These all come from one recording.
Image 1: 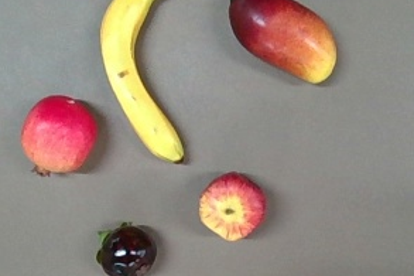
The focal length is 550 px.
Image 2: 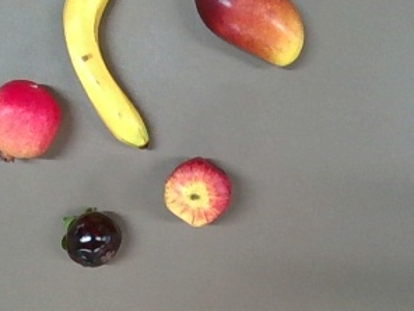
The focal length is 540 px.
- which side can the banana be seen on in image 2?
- Left
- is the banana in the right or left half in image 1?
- Left
